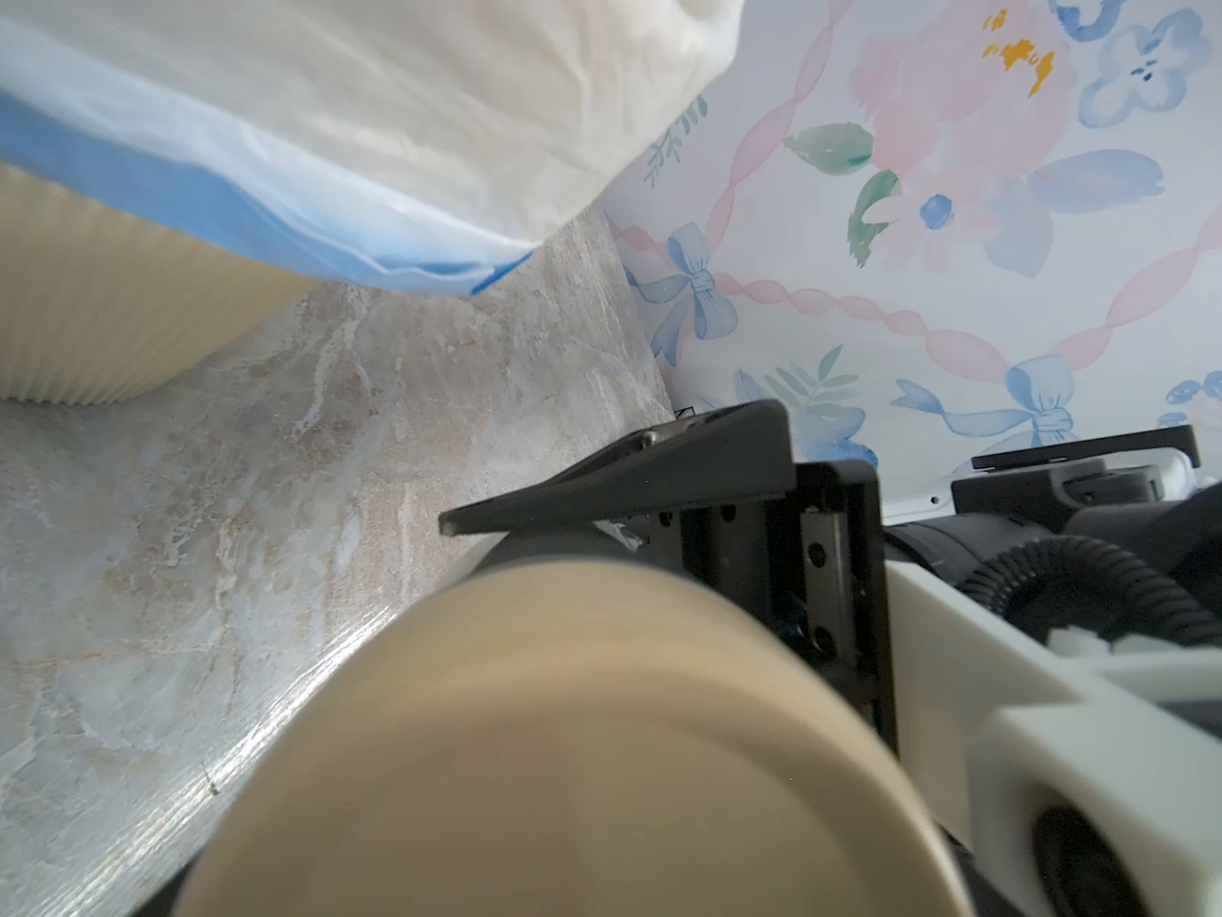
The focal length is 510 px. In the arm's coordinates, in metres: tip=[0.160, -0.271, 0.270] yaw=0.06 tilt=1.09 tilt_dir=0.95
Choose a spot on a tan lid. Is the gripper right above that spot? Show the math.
Tan lid: pixel (719, 788)
Spot straight below the gripper: (178, 682)
Offset right in the picture ≈ -0.033 m, after correcting for the viewing angle (in raw pixels, the point is right of the landing spot)
Offset up in the picture ≈ 0.008 m, after correcting for the viewing angle (in raw pixels, the point is below the landing spot)
Picture right, in the arm's axes = (cos(yaw), sin(yaw)) = (cos(0.06), sin(0.06)) = (0.998, 0.060)
Picture up, in the arm's axes = (-sin(yaw), cos(yaw)) = (-0.060, 0.998)
Move = offset right * picture right + offset up * picture up = -0.033 * (0.998, 0.060) + 0.008 * (-0.060, 0.998) = (-0.033, 0.006) m
Goal = tip + move = (0.160, -0.271) + (-0.033, 0.006) = (0.127, -0.265) m
Distance to move = sqrt((-0.033)^2 + 0.006^2) = 0.034 m
Lined up (within 0.02 m)? 0.034 >= 0.02, so no
